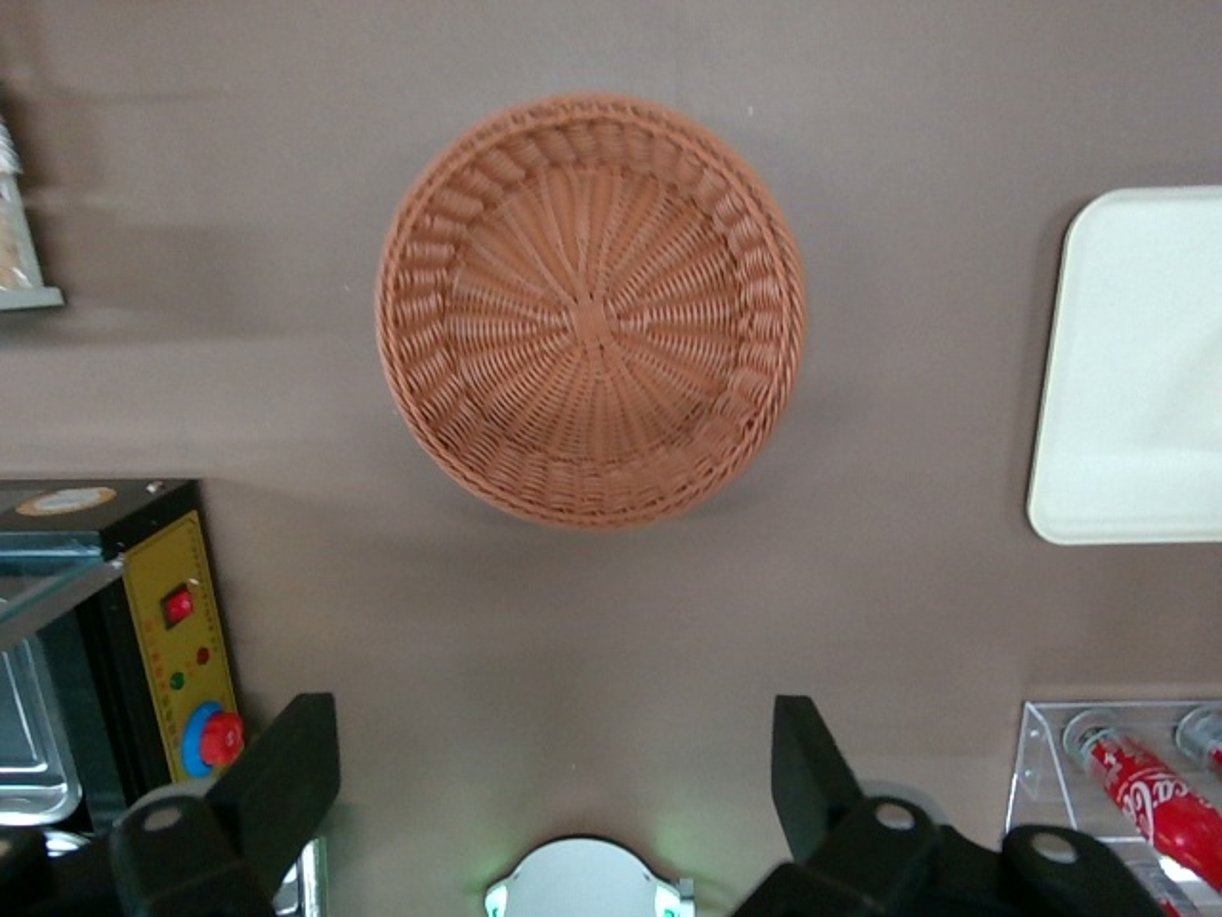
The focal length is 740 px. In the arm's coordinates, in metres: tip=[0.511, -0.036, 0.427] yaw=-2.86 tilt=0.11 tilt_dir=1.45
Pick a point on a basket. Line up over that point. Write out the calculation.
Basket: pixel (592, 295)
Spot straight below the gripper: (619, 393)
Offset right in the image ≈ -0.019 m
Offset up in the image ≈ 0.074 m
Image right, in the arm's axes = (cos(yaw), sin(yaw)) = (cos(-2.86), sin(-2.86)) = (-0.961, -0.278)
Image up, in the arm's axes = (-sin(yaw), cos(yaw)) = (0.278, -0.961)
Move = offset right · image right + offset up · image up = -0.019 · (-0.961, -0.278) + 0.074 · (0.278, -0.961) = (0.039, -0.066) m
New position = tip + move = (0.511, -0.036) + (0.039, -0.066) = (0.550, -0.102) m
Length of the move = √(0.039² + (-0.066)²) = 0.077 m
Lined up already (within 0.02 m)? 0.077 ≥ 0.02, so no
